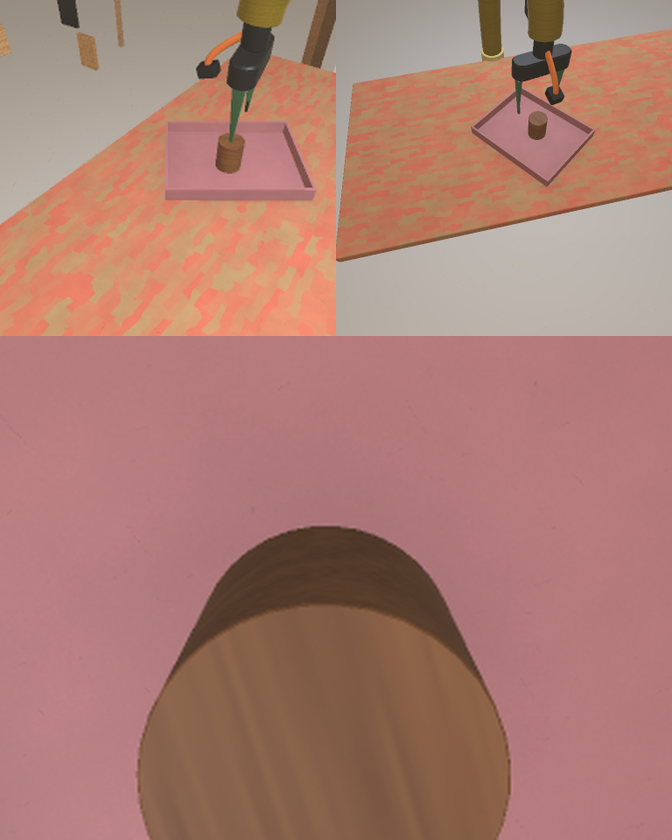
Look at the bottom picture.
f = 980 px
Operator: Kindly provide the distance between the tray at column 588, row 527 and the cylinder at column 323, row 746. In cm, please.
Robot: Best guess: 9.3 cm.
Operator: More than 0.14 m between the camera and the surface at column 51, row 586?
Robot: yep
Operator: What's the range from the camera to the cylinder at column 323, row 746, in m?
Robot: It's roughly 0.146 m from the lens.
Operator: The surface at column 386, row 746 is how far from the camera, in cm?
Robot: Its depth is about 14.7 cm.
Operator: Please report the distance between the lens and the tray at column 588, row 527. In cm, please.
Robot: Around 21.1 cm.
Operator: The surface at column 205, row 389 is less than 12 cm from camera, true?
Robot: nope
